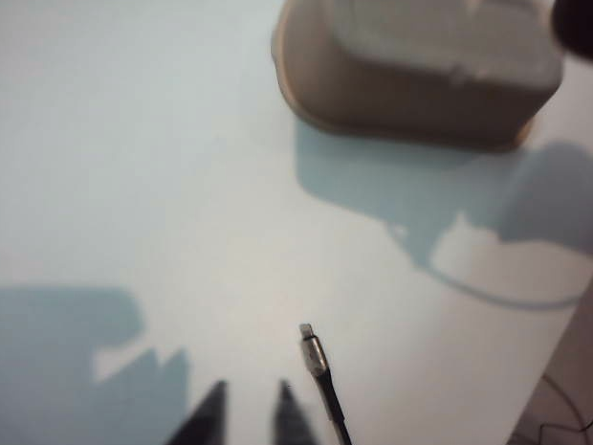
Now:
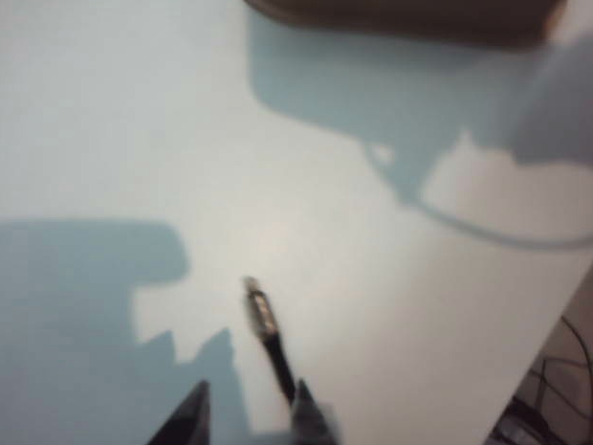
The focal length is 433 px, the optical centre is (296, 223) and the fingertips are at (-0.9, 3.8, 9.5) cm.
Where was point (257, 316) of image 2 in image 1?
[312, 355]
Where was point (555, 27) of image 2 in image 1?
[525, 138]
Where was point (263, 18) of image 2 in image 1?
[307, 126]
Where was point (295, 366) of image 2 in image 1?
[340, 397]
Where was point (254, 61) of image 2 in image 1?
[300, 158]
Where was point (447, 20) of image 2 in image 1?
[445, 133]
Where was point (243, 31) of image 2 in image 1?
[292, 135]
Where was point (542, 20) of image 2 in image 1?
[515, 133]
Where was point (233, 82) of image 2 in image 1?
[286, 173]
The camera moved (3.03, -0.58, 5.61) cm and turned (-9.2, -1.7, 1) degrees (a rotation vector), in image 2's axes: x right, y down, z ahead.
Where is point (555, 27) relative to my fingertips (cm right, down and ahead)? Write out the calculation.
Match in image 1: (525, 138)
Lens distortion: small
Corrected for the turn = (525, 138) rotated by (9.2, 1.7, -1) degrees = (551, 56)
Shift in y = 56 - 27 = 29 px
Pixels from centre = 56 - 223 = -167 px
Depth = (focal length * move down - pixels from centre * move ahead) / shift = (433 * (-0.58) - (-167) * 5.61) / 29 = (-251.14 - (-936.87)) / 29 = 685.73 / 29 = 23.6 cm
Right of the camera = (x - centre x) * depth / focal length = (555 - 296) * 23.6 / 433 = 14.1 cm
Down from the camera = (y - centre y) * depth / focal length = (27 - 223) * 23.6 / 433 = -10.7 cm
From the fingertips = (right, down, depth) - fingertips = (14.1, -10.7, 23.6) - (-0.9, 3.8, 9.5) = (15.0, -14.5, 14.1) cm
Between the fingers? no
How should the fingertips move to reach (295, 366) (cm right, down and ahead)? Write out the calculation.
Match in image 1: (340, 397)
Lens distortion: small
Corrected for the turn = (340, 397) rotated by (9.2, 1.7, -1) degrees = (353, 320)
Shift in x = 353 - 295 = 58 px
Pixels from centre = 353 - 296 = 57 px
Depth = (focal length * move right - pixels from centre * move ahead) / shift = (433 * 3.03 - 57 * 5.61) / 58 = (1311.99 - 319.77) / 58 = 992.22 / 58 = 17.1 cm
Right of the camera = (x - centre x) * depth / focal length = (295 - 296) * 17.1 / 433 = 0.0 cm
Down from the camera = (y - centre y) * depth / focal length = (366 - 223) * 17.1 / 433 = 5.6 cm
From the fingertips = (right, down, depth) - fingertips = (0.0, 5.6, 17.1) - (-0.9, 3.8, 9.5) = (0.9, 1.8, 7.6) cm
Between the fingers? no
